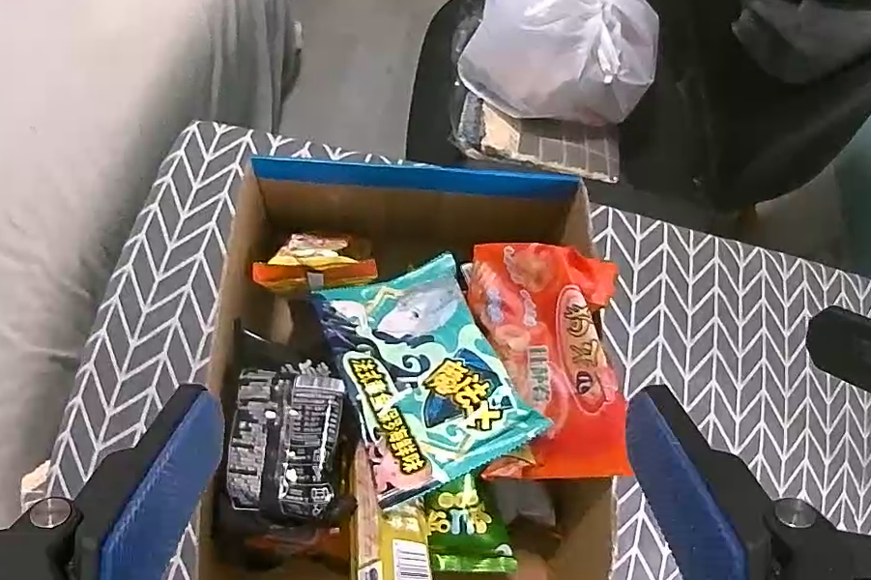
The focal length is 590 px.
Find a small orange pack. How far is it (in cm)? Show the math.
Pixel: (534, 296)
Endpoints: (539, 242), (555, 478)
Span in pixels = √((555 − 539)² + (478 − 242)²) = 237 px
Real span ≈ 13.3 cm
Depth = focal length × real span ÷ span in pixels = 590 × 13.3 ÷ 237 = 33.1 cm
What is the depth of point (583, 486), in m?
0.330
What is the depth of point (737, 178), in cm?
61.4
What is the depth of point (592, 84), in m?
0.706
